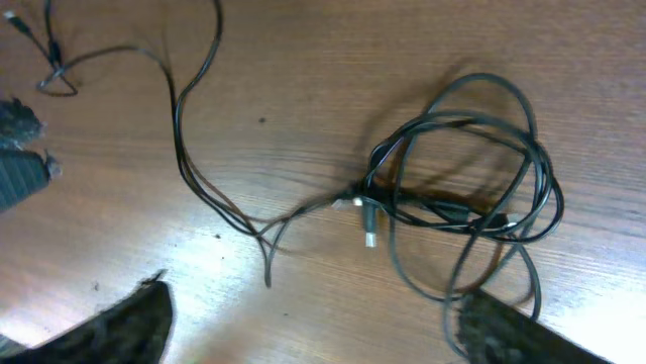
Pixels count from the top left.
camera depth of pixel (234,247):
0.332 metres.
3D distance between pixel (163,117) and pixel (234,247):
0.150 metres.
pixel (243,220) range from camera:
0.320 metres.
